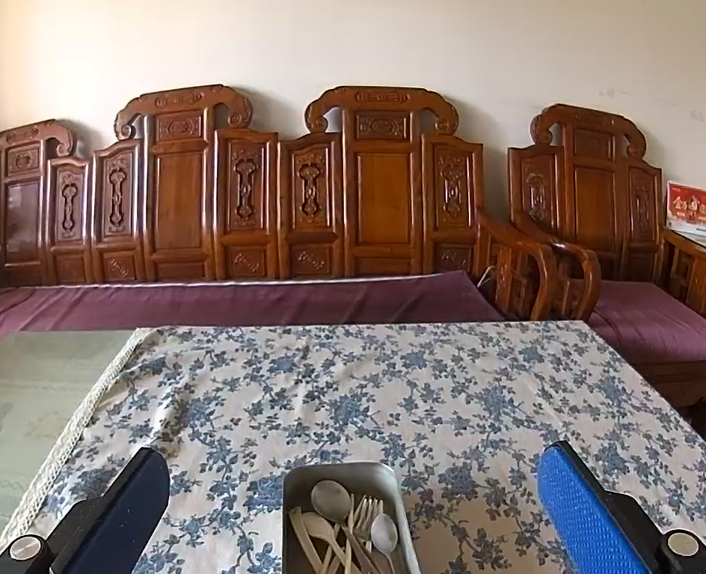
Would you say point (548, 280) lies more than 0.7 metres from where the camera is?
Yes
Estimate the real-world distance between point (158, 111) and point (695, 325).
Approximately 1.94 metres
Report the point-to-point distance between point (308, 271) and point (682, 295).
Approximately 1.40 metres
Estimate depth: point (156, 334).
Approximately 0.88 metres
How far into the scene is point (682, 295), counting from the camera?
Approximately 1.41 metres
How far do you reckon point (548, 280) is from point (156, 334)?
Approximately 0.88 metres
How far is point (158, 111) from me, looking through this camera?
Approximately 1.45 metres
